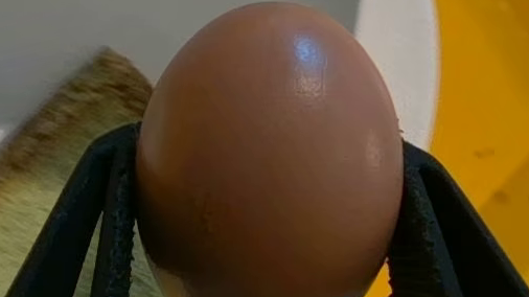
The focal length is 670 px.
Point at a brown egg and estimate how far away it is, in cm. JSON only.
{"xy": [270, 141], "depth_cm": 9.5}
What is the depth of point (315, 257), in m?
0.098
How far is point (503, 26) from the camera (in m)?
0.222
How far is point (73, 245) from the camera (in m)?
0.098
